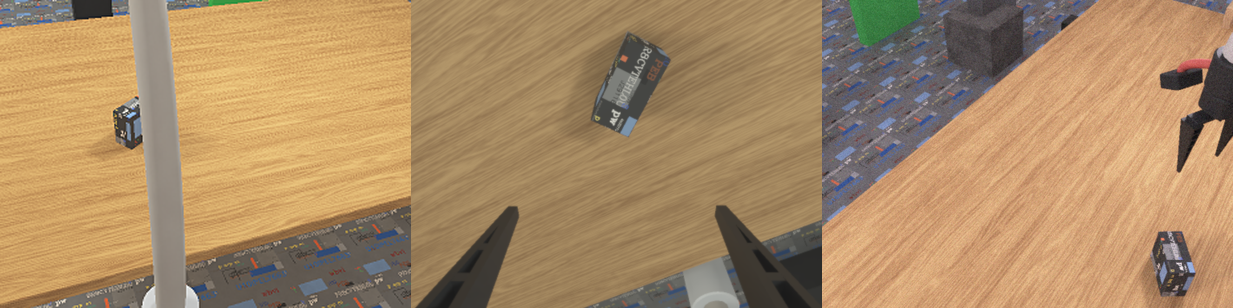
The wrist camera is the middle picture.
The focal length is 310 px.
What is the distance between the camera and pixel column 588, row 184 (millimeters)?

Depth: 503 mm.

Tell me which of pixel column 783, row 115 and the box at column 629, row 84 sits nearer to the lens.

The box at column 629, row 84 sits closer.

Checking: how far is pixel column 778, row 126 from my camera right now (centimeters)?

It's roughly 45.6 cm from the lens.

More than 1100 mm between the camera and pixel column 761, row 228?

no

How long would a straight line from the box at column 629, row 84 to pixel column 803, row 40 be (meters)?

They're about 0.244 m apart.

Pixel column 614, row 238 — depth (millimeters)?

Its depth is about 553 mm.

